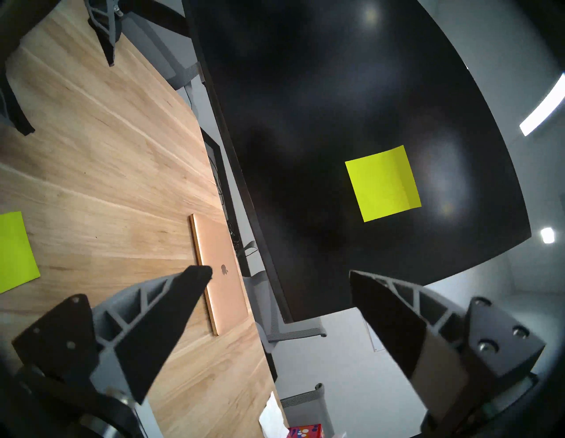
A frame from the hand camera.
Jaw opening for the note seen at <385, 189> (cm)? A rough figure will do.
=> 7 centimetres.
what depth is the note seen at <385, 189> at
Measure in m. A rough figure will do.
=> 0.25 metres.
